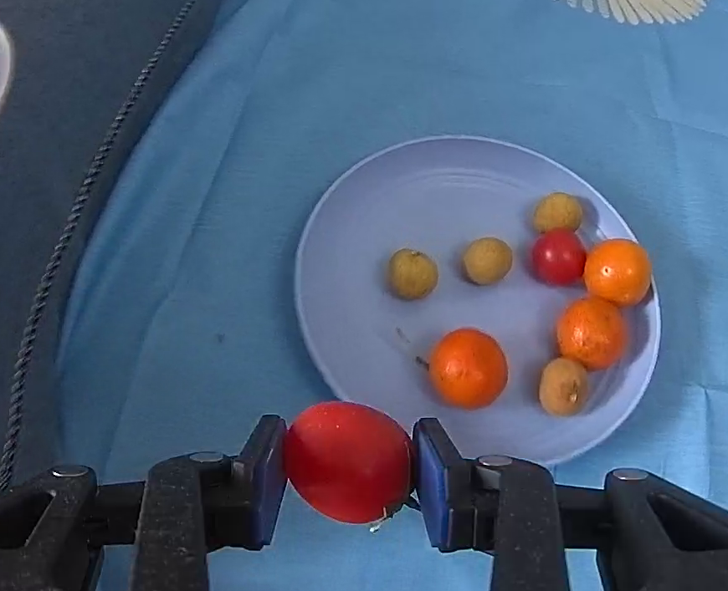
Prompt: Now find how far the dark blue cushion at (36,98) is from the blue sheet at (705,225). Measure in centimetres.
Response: roughly 41.3 cm

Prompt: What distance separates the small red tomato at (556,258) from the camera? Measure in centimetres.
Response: 33.2 cm.

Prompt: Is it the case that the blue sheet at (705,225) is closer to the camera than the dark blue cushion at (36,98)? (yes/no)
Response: No

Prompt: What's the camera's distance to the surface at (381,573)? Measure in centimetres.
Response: The surface at (381,573) sits about 27.2 cm away.

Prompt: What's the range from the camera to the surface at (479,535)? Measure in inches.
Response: Around 4.0 in.

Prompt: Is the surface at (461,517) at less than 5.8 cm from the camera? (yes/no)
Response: No

